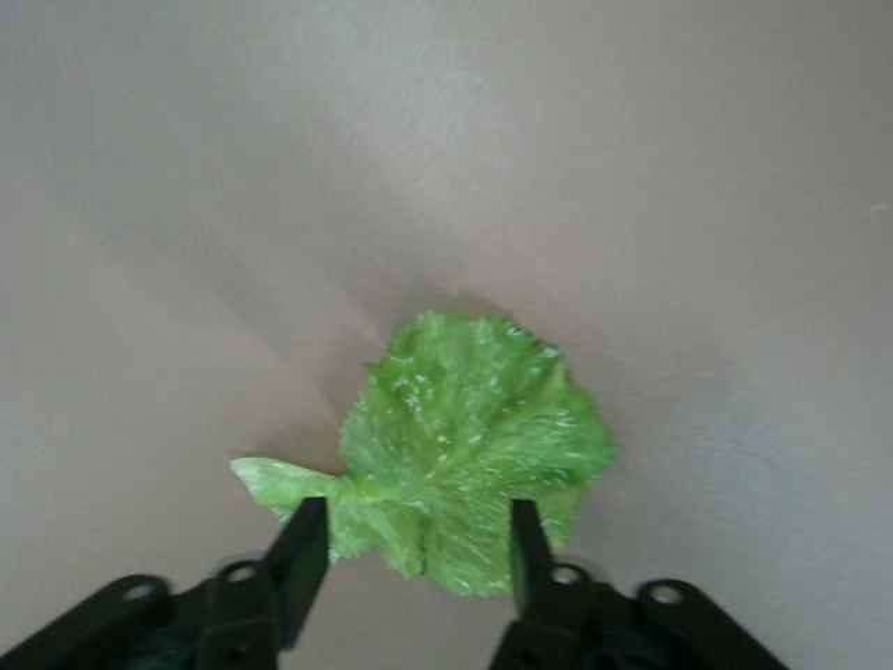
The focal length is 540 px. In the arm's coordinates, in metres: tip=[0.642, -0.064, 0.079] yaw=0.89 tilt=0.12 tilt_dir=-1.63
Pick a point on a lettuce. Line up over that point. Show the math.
Lettuce: pixel (472, 419)
Where the gripper would land: (444, 455)
Offset right in the picture ≈ 0.012 m
Offset up in the picture ≈ 0.016 m
Picture right, in the arm's axes = (cos(yaw), sin(yaw)) = (cos(0.89), sin(0.89)) = (0.629, 0.777)
Picture up, in the arm's axes = (-sin(yaw), cos(yaw)) = (-0.777, 0.629)
Move = offset right × picture right + offset up × picture up = 0.012 × (0.629, 0.777) + 0.016 × (-0.777, 0.629) = (-0.005, 0.019) m
Target = tip + move = (0.642, -0.064) + (-0.005, 0.019) = (0.637, -0.045) m
Length of the move = √((-0.005)² + 0.019²) = 0.01965 m
Lined up before moving (within 0.02 m)? 0.01965 < 0.02, so yes
